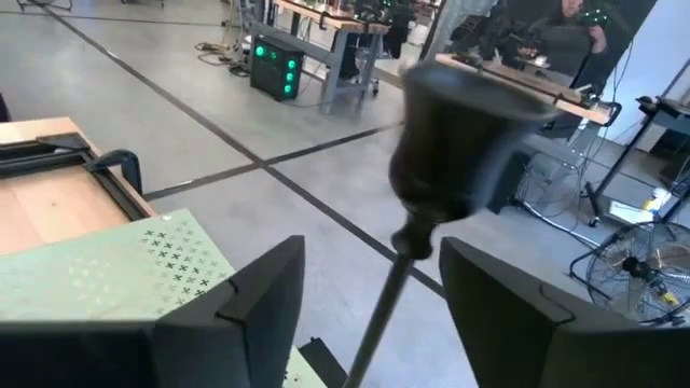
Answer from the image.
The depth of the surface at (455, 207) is 0.09 m.
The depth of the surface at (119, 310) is 0.26 m.
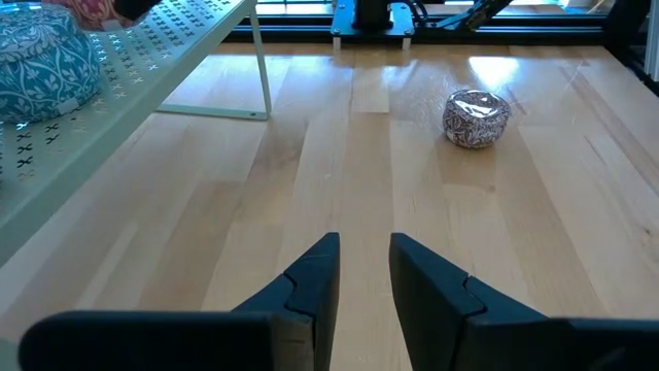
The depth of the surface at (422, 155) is 0.34 m.
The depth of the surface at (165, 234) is 0.28 m.
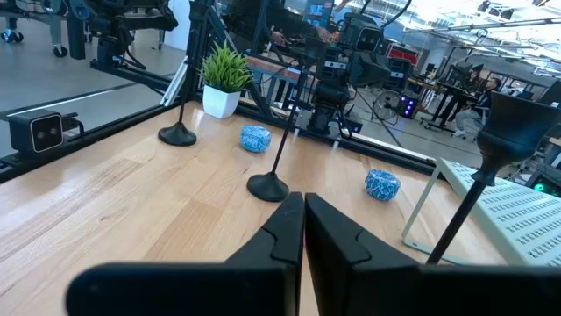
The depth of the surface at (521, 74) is 4.18 m.
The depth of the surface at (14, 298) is 0.21 m.
